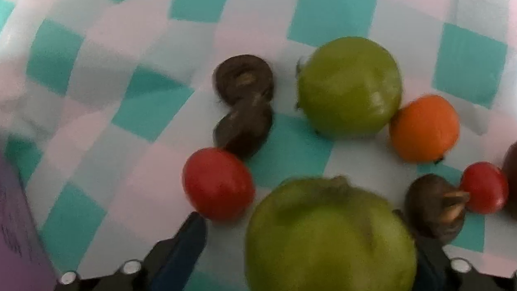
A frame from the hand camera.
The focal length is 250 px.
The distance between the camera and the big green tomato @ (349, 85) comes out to 12.0 cm.
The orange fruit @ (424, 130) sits 12.4 cm from the camera.
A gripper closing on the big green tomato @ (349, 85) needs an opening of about 5.7 cm.
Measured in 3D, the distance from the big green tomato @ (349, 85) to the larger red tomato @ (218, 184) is 7.8 cm.
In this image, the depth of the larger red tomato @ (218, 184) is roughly 11.2 cm.
